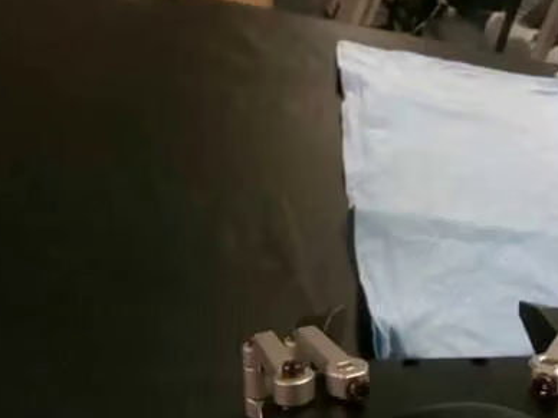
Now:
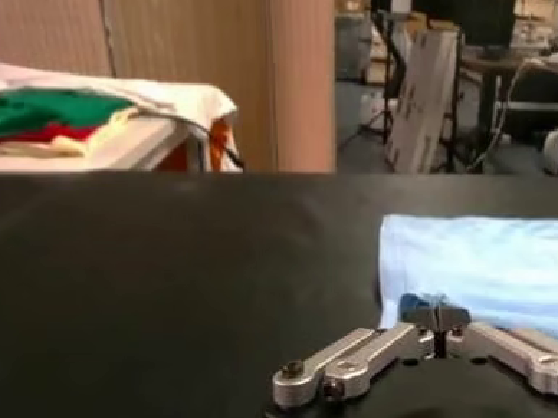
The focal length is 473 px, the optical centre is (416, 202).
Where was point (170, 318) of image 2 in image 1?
[132, 99]
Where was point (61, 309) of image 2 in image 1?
[36, 79]
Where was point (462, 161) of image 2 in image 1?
[402, 26]
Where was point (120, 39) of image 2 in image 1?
out of view
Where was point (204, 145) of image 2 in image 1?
out of view
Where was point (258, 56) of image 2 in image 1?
out of view
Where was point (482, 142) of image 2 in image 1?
[425, 10]
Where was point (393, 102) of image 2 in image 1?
out of view
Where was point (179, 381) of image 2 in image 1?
[145, 140]
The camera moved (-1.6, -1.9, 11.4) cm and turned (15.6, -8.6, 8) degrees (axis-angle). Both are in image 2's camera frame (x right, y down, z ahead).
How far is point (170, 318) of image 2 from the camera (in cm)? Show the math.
Match in image 1: (132, 99)
Lens distortion: small
Without the rotation = (132, 99) rotated by (-15.6, 8.6, -8) degrees = (222, 264)
Disparity in y = 264 - 318 = -54 px
Pixels from centre = 264 - 202 = 62 px
Depth = (focal length · move down - pixels from centre · move ahead) / disparity = (473 · (-1.9) - 62 · 11.4) / (-54) = (-898.7 - 706.8) / (-54) = -1605.5 / (-54) = 29.7 cm
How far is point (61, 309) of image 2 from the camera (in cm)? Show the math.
Match in image 1: (36, 79)
Lens distortion: small
Without the rotation = (36, 79) rotated by (-15.6, 8.6, -8) degrees = (143, 259)
Disparity in x = 143 - 61 = 82 px
Pixels from centre = 143 - 416 = -273 px
Depth = (focal length · move right - pixels from centre · move ahead) / disparity = (473 · (-1.6) - (-273) · 11.4) / 82 = (-756.8 - (-3112.2)) / 82 = 2355.4 / 82 = 28.7 cm
